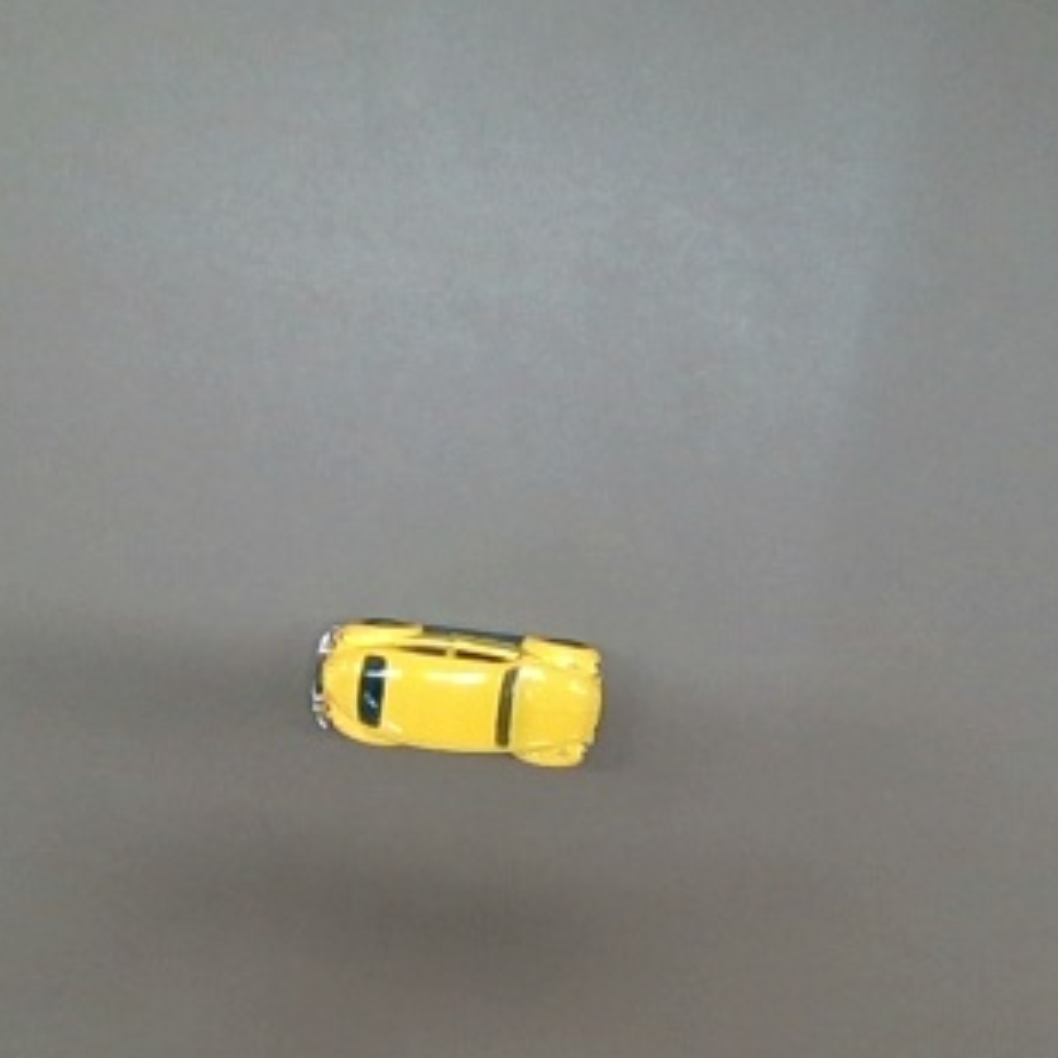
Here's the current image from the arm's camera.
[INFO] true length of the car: 0.106 meters
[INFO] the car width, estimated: 0.044 meters
